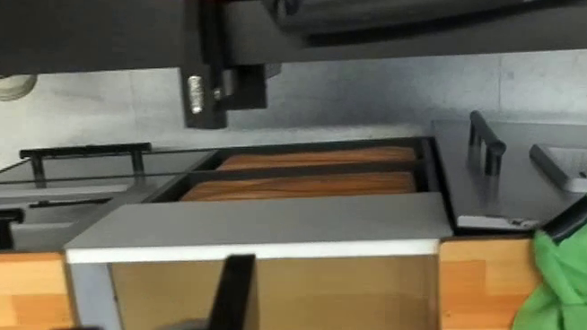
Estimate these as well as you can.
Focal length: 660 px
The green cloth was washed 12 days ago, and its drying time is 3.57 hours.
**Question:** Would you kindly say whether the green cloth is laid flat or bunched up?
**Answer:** Bunched up

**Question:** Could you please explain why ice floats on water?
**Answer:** Ice floats because it is less dense than liquid water.

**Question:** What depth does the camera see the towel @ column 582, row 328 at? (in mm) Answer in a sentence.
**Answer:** Looking through the camera, the towel @ column 582, row 328 is about 477 millimetres away.

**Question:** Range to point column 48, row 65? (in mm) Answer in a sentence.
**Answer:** The distance between the camera and point column 48, row 65 comes out to 411 millimetres.

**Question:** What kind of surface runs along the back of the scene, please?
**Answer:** A pale grey, flat surface

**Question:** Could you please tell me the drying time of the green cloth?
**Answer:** 3.57 hours

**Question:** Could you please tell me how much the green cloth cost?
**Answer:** I'm sorry, but the photo doesn't show what the green cloth cost.

